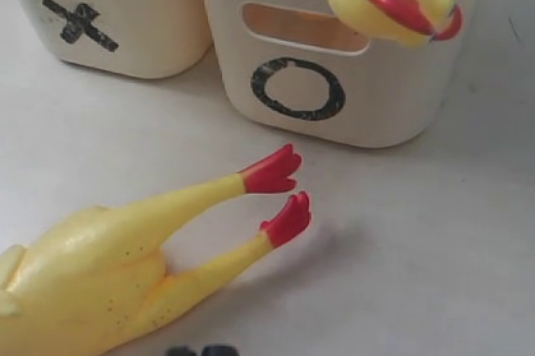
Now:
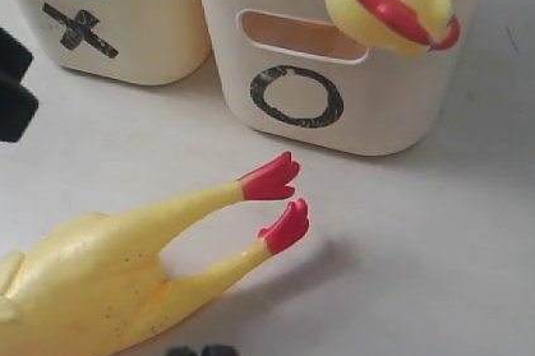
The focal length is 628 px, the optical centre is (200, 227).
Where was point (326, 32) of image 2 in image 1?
[327, 24]
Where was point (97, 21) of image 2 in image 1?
[97, 14]
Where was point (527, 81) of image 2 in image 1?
[530, 72]
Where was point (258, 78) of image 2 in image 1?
[259, 71]
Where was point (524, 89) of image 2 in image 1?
[526, 81]
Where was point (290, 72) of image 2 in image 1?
[291, 64]
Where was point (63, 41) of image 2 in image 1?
[62, 35]
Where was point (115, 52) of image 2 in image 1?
[115, 46]
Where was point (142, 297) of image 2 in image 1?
[143, 291]
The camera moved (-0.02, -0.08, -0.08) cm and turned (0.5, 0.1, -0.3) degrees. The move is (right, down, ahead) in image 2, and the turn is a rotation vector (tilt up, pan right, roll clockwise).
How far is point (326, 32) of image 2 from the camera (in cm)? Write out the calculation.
Same point in image 1: (327, 24)
Lens distortion: small
With the camera's turn undone = (327, 24) rotated by (-0.5, -0.1, 0.3) degrees = (327, 31)
Disparity in x = 327 - 326 = 1 px, too small to triangulate
Estimated depth: about 37.6 cm
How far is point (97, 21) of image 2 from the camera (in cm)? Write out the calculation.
Same point in image 1: (97, 14)
Lens distortion: small
With the camera's turn undone = (97, 14) rotated by (-0.5, -0.1, 0.3) degrees = (97, 19)
Disparity in y = 19 - 21 = -2 px, too small to triangulate
Estimated depth: about 45.9 cm
